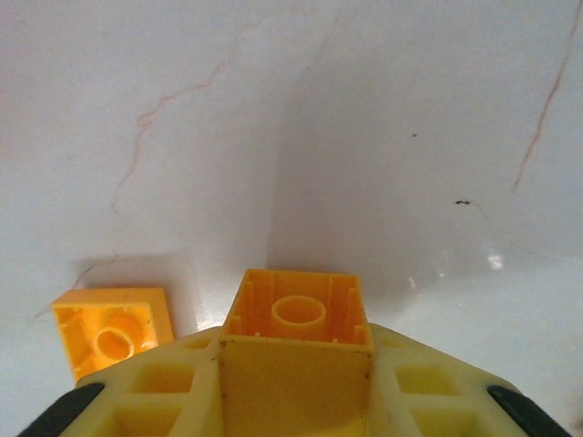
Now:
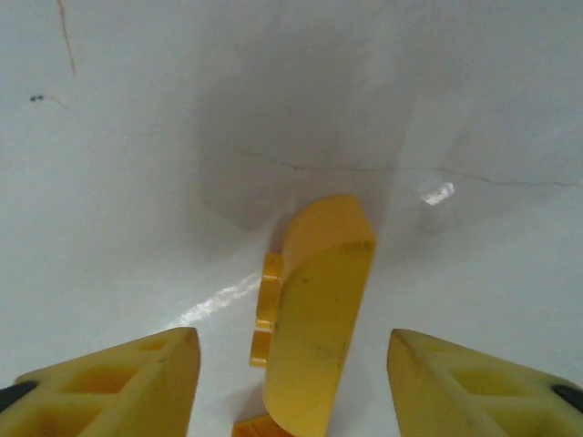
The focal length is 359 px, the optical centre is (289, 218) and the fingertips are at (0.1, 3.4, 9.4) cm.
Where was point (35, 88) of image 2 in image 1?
[466, 195]
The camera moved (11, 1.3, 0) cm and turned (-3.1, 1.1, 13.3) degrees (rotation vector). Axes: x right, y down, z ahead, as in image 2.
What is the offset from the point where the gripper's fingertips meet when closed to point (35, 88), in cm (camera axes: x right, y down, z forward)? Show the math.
In image 1: (466, 195)
Lens distortion: small
Corrected for the turn = (466, 195) rotated by (3.1, -1.1, -13.3) degrees = (447, 137)
Parallax in x = 447 − 35 = 412 px
Pixels from centre = 447 − 289 = 158 px
Depth = (focal length × move right − pixels from centre × move ahead) / parallax = (359 × 11 − 158 × 0) / 412 = (3949 − 0) / 412 = 3949 / 412 = 9.6 cm
Right of the camera = (x − centre x) × depth / focal length = (35 − 289) × 9.6 / 359 = -6.8 cm
Down from the camera = (y − centre y) × depth / focal length = (88 − 218) × 9.6 / 359 = -3.5 cm
Offset = (right, down, depth) − fingertips = (-6.8, -3.5, 9.6) − (0.1, 3.4, 9.4) = (-6.9, -6.9, 0.2) cm
Between the fingers? no
